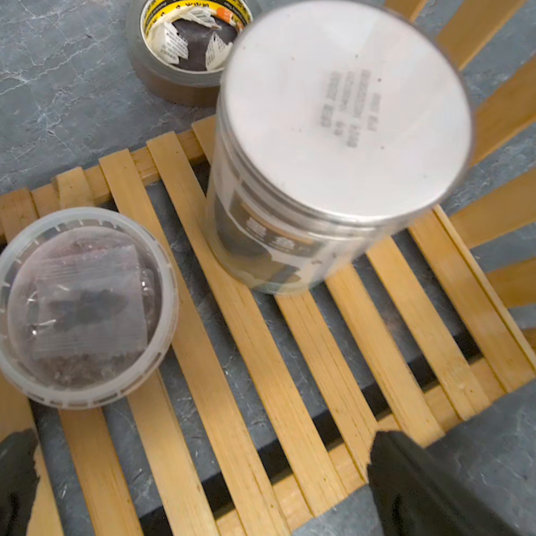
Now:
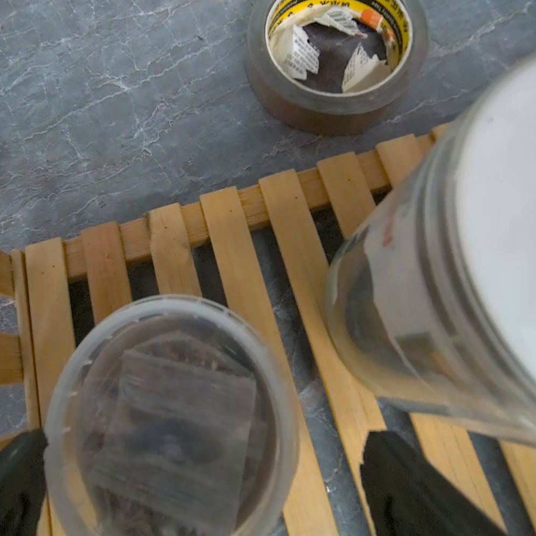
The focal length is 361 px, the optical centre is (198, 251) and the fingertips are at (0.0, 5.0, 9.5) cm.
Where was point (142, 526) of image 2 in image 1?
[83, 374]
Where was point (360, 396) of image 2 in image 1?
[237, 289]
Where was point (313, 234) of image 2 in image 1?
[193, 178]
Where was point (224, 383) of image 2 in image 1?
[116, 257]
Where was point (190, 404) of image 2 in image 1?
[95, 276]
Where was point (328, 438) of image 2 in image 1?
[221, 333]
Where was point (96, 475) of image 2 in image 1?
[38, 351]
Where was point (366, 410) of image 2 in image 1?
[243, 299]
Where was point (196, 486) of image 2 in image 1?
[115, 328]
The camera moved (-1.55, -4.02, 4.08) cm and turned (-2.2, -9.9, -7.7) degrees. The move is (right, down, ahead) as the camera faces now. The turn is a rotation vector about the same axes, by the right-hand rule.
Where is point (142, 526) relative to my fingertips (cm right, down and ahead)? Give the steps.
Same point in image 1: (83, 374)
Lens distortion: small
With the camera's turn undone = (83, 374) rotated by (2.2, 9.9, 7.7) degrees = (136, 342)
Shift in y = 342 − 526 = -184 px
Pixels from centre = 342 − 251 = 91 px
Depth = (focal length × move down − pixels from centre × move ahead) / shift = (361 × (-4.02) − 91 × 4.08) / (-184) = (-1451.22 − 371.28) / (-184) = -1822.5 / (-184) = 9.9 cm
Right of the camera ≈ -1.6 cm
Down from the camera ≈ 7.1 cm
Offset = (right, down, depth) − fingertips = (-1.6, 7.1, 9.9) − (0.0, 5.0, 9.5) = (-1.6, 2.1, 0.4) cm
Between the fingers? no
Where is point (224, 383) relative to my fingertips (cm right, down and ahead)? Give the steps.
Same point in image 1: (116, 257)
Lens distortion: small
With the camera's turn undone = (116, 257) rotated by (2.2, 9.9, 7.7) degrees = (180, 237)
Shift in y = 237 − 383 = -146 px
Pixels from centre = 237 − 251 = -14 px
Depth = (focal length × move down − pixels from centre × move ahead) / shift = (361 × (-4.02) − (-14) × 4.08) / (-146) = (-1451.22 − (-57.12)) / (-146) = -1394.1 / (-146) = 9.5 cm
Right of the camera ≈ 0.7 cm
Down from the camera ≈ 3.3 cm
Offset = (right, down, depth) − fingertips = (0.7, 3.3, 9.5) − (0.0, 5.0, 9.5) = (0.7, -1.7, 0.0) cm
Between the fingers? maybe
